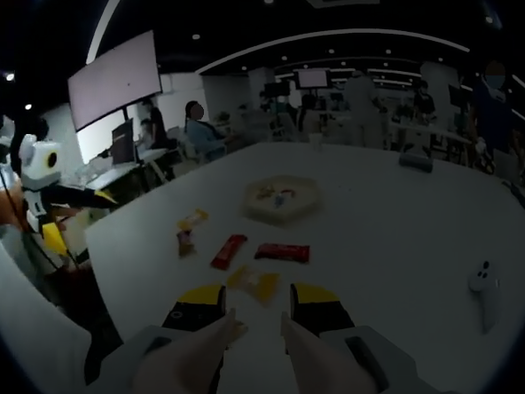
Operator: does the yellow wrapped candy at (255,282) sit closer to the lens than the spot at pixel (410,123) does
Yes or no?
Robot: yes
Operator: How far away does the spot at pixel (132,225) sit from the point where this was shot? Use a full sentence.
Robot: Measured from the camera, the spot at pixel (132,225) is 0.46m away.
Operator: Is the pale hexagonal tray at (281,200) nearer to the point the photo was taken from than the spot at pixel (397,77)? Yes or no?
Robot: yes
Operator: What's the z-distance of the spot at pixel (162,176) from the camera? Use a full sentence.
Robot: The image puts the spot at pixel (162,176) at a depth of 2.04m.
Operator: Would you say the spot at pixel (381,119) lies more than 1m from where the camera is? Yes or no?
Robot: yes
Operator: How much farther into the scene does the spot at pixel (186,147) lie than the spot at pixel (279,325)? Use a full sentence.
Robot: Taking the spot at pixel (279,325) as the reference, the spot at pixel (186,147) is farther away by 4.14m.
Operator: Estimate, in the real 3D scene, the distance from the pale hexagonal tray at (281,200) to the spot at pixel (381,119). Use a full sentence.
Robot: The distance separating the pale hexagonal tray at (281,200) and the spot at pixel (381,119) is roughly 2.23m.
